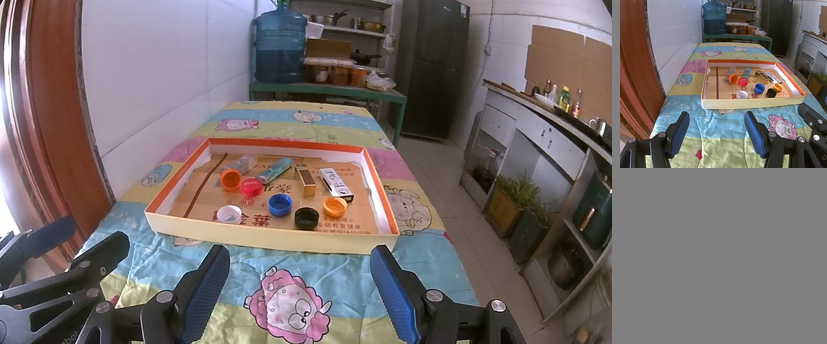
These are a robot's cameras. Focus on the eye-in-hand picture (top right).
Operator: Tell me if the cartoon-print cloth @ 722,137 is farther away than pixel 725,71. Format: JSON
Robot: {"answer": false}
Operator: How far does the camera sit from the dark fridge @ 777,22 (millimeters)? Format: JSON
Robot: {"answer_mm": 1711}
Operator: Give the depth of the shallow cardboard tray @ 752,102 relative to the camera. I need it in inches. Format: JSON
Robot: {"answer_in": 9.4}
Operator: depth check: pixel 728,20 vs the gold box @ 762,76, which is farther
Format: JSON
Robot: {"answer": "pixel 728,20"}
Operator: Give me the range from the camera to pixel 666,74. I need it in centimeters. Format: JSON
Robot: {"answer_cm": 28.5}
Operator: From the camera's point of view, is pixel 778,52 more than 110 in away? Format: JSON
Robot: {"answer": false}
